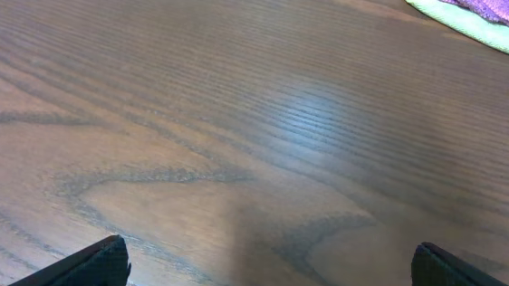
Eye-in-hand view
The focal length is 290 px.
| fingertip move to the light green cloth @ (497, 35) | right 18.6 centimetres, then up 6.2 centimetres, then forward 18.6 centimetres |
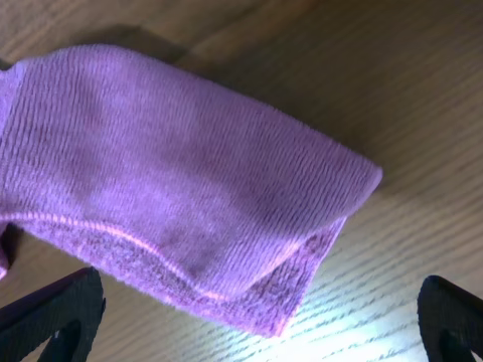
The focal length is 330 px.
| fingertip move to the cloth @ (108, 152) | left 7.3 centimetres, then up 1.8 centimetres, then forward 7.6 centimetres |
